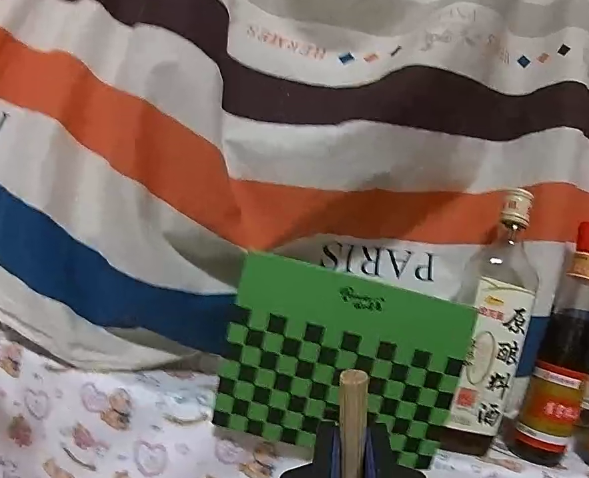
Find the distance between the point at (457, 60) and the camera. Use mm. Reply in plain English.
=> From where the picture was taken, the point at (457, 60) is about 348 mm away.
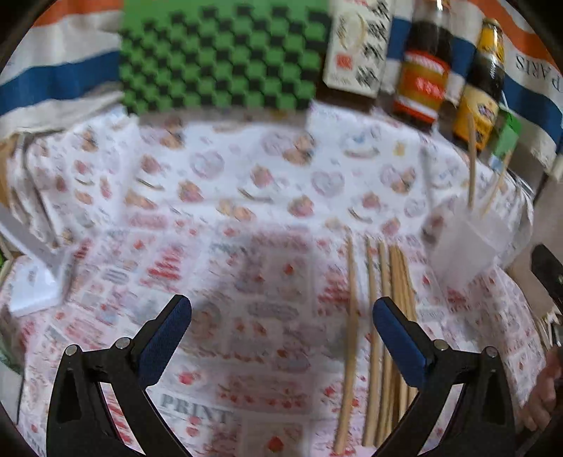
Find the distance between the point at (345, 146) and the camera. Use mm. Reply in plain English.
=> From where the picture was taken, the point at (345, 146) is about 199 mm away.
